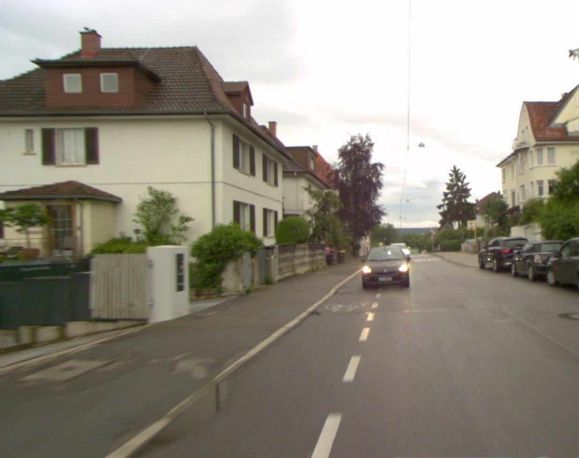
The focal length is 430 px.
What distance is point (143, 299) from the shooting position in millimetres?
9580

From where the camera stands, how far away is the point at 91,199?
1942cm

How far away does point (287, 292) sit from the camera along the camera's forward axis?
570 inches

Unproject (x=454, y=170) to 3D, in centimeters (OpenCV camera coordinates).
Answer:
(2817, -1003, 6818)

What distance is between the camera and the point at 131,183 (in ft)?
69.0

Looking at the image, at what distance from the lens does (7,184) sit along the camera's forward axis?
22369mm

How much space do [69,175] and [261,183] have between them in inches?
333

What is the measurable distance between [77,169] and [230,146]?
6466 millimetres

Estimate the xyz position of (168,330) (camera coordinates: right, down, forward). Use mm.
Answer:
(-2253, 2070, 9484)

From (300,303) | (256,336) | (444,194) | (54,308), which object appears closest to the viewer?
(256,336)

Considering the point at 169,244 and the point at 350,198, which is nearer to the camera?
the point at 169,244

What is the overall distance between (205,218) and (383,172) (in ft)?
99.6

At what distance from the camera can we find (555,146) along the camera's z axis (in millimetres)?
36301

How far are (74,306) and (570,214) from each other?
1917cm

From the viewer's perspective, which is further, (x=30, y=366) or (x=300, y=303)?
(x=300, y=303)

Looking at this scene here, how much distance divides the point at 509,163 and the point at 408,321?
4594 cm

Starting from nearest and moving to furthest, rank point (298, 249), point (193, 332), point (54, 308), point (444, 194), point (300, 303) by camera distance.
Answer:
1. point (193, 332)
2. point (54, 308)
3. point (300, 303)
4. point (298, 249)
5. point (444, 194)

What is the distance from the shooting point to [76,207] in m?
19.9

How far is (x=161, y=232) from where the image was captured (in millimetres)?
20658

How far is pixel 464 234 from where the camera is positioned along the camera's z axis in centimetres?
6063

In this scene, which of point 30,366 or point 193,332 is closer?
point 30,366

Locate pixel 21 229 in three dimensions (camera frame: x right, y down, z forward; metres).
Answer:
(-10.15, 0.09, 20.53)

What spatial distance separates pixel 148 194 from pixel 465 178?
58.8 m
